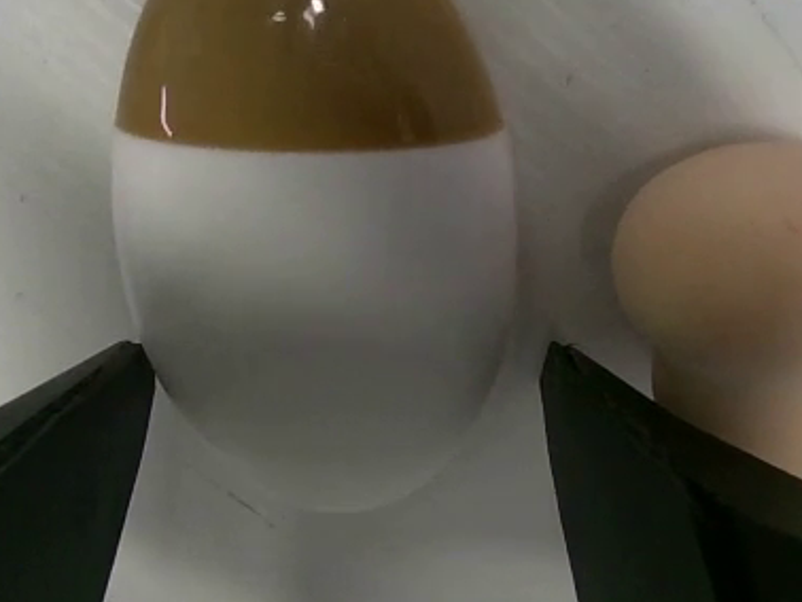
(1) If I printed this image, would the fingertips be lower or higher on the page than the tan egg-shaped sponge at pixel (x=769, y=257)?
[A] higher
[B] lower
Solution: [B]
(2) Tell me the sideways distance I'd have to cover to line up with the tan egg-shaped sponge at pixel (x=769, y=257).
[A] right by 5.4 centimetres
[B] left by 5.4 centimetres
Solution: [A]
